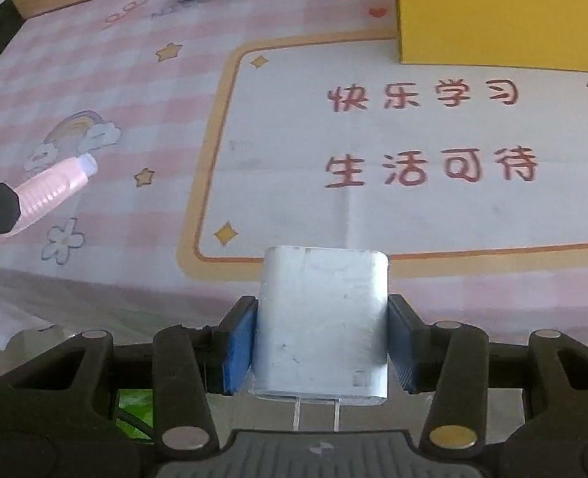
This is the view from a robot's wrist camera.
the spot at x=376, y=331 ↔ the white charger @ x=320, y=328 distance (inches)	0.6
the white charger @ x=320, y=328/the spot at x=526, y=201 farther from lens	spot at x=526, y=201
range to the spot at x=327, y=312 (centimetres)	13.3
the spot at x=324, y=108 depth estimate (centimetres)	30.9
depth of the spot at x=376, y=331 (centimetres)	13.0
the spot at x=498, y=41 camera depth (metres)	0.275
